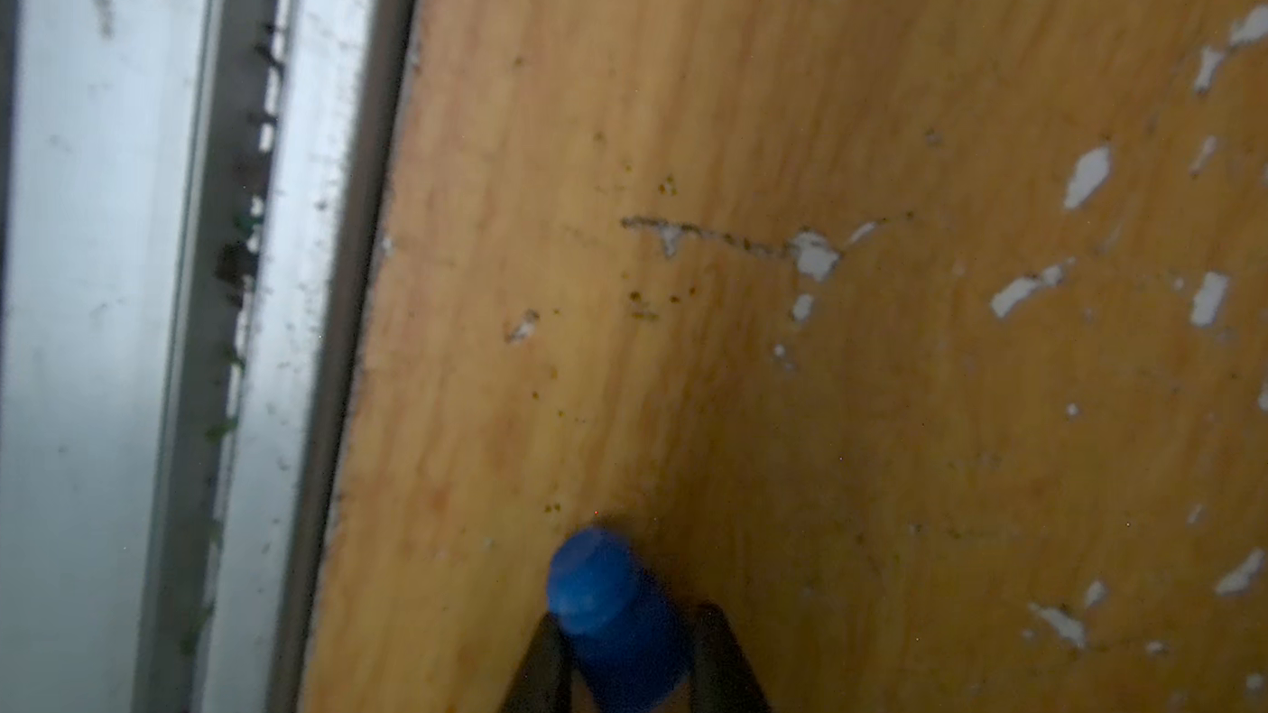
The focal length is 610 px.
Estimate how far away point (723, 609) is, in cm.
9.9
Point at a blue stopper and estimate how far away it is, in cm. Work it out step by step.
Position in the image: (610, 606)
Opposite edges: (570, 643), (666, 597)
Size in pixels = sqrt((666 - 570)^2 + (643 - 597)^2) = 106 px
Actual size: about 1.5 cm
Depth = focal length * actual size / size in pixels = 610 * 1.5 / 106 = 8.6 cm
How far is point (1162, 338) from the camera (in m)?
0.096
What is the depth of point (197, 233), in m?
0.081
